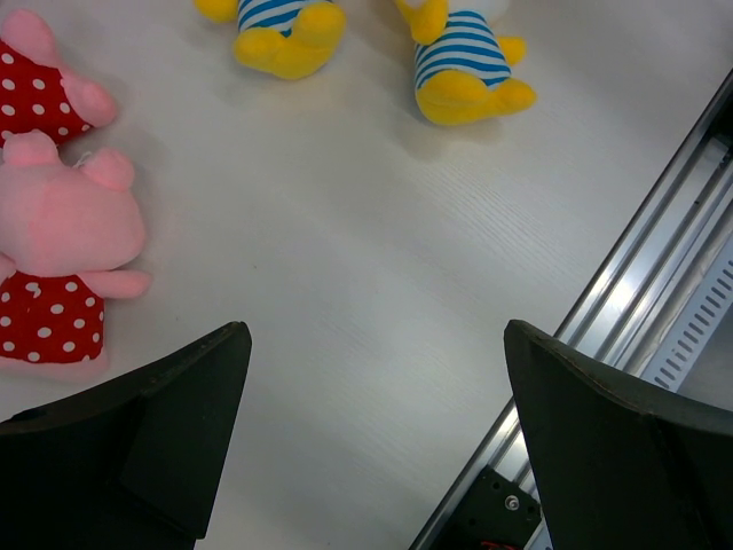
The surface at (x=244, y=346) and the surface at (x=643, y=525): which one is nearer to the camera?
=> surface at (x=643, y=525)
Guess how far the surface at (x=63, y=495) is from the lens. Answer in m.
=> 0.064
whats closer to the camera the surface at (x=430, y=57) or the surface at (x=459, y=135)
=> surface at (x=430, y=57)
